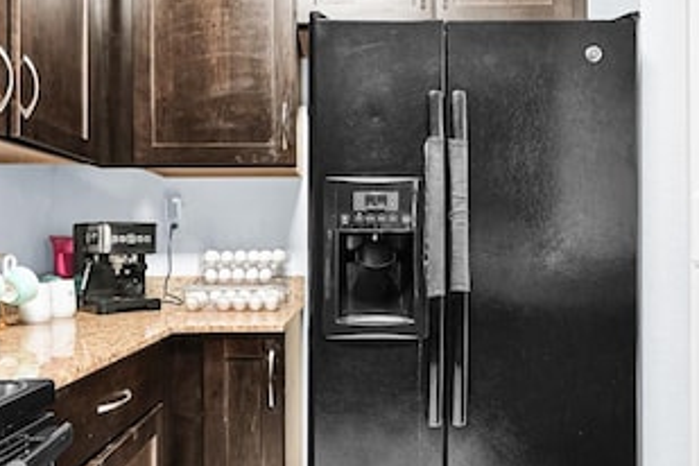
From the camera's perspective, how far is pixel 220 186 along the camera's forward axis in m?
3.22

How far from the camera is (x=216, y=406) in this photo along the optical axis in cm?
241

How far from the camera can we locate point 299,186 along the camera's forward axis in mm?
3208

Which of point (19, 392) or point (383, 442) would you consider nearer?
point (19, 392)

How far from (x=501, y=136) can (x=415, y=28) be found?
1.21 feet

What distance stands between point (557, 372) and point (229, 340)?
927 mm

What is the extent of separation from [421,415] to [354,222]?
55 centimetres

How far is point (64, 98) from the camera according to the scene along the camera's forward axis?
2324 mm

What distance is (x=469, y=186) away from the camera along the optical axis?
2235 mm

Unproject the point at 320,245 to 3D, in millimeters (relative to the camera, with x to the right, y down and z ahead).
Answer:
(-78, 34, 2243)

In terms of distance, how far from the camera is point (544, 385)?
2.23m

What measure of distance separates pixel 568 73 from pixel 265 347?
1.14 metres

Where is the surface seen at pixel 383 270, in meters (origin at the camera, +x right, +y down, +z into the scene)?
(0.09, 0.10, 2.31)

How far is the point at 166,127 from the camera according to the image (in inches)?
111

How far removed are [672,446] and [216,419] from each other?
1.31 metres

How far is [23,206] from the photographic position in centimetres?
293

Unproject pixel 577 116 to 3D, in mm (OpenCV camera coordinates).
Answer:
(612, -311, 2242)

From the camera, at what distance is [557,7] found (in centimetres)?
282

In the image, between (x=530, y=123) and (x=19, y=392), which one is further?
(x=530, y=123)

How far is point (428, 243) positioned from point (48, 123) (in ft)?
3.41

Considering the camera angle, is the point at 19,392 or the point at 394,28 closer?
the point at 19,392
